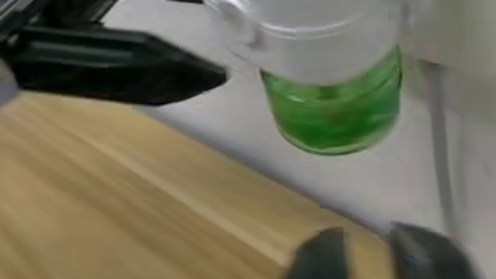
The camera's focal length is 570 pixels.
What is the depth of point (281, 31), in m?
0.132
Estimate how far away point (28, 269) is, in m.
0.460
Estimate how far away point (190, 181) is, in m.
0.488
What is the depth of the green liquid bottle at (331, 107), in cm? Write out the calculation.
True span: about 3.9 cm
Edge pixels: (274, 119), (399, 94)
Apparent span = sqrt((399 - 274)^2 + (119 - 94)^2) = 127 px
Depth = focal length * true span / apparent span = 570 * 3.9 / 127 = 17.5 cm
